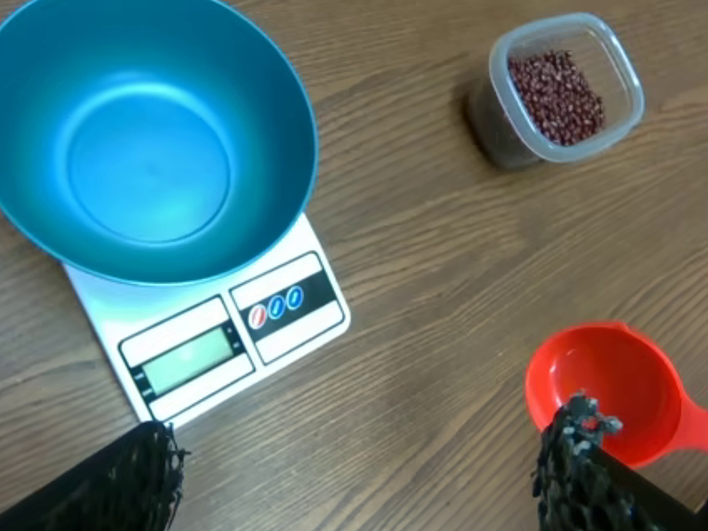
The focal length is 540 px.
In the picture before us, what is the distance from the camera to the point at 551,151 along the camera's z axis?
1.402 ft

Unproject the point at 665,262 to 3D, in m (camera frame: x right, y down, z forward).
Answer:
(0.328, -0.003, 0.561)

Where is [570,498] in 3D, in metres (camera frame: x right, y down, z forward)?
(0.035, 0.037, 0.086)

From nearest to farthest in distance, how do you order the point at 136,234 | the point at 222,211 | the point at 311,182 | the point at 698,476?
1. the point at 311,182
2. the point at 136,234
3. the point at 222,211
4. the point at 698,476

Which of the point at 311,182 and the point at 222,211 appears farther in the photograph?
the point at 222,211

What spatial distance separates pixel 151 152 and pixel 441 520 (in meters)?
0.327

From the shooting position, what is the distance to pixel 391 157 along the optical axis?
0.451m

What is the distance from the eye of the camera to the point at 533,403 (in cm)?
25.0

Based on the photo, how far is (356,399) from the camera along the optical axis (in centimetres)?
39.4

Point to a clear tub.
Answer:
(560, 96)

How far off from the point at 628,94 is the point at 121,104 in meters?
0.430

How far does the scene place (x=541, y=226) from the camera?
19.75 inches

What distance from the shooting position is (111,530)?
0.252 feet

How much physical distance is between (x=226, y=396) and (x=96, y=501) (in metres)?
0.282

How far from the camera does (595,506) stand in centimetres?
7.8

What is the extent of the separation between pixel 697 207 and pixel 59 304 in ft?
2.091

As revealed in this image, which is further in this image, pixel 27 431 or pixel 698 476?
pixel 698 476

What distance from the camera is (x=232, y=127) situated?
349 millimetres
